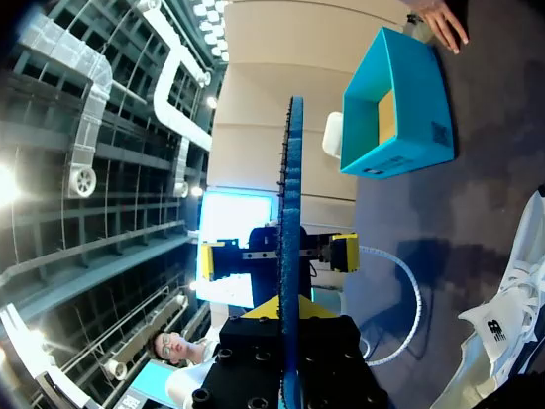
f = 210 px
Calculate the distance from the spot at pixel (277, 169) to the insole at (291, 224).
=> approx 6.3 ft
Need depth of the insole at (291, 224) from the camera.
=> Somewhere near 0.3 ft.
Checking: how far is the spot at pixel (304, 357) from my camera right now?
=> Roughly 0.2 ft from the viewpoint.
From the camera, how far is the spot at pixel (371, 149)?
=> Approximately 2.1 ft.
distance camera the spot at pixel (325, 138)
=> The camera is 6.0 ft from the spot at pixel (325, 138).
